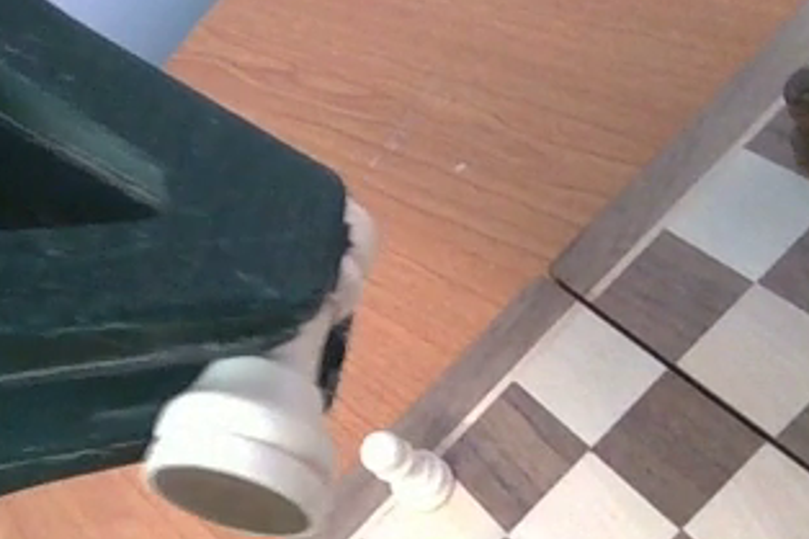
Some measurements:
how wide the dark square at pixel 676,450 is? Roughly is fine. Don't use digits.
three centimetres

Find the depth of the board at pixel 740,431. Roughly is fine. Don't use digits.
twenty-three centimetres

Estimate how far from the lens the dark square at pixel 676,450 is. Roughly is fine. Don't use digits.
twenty-four centimetres

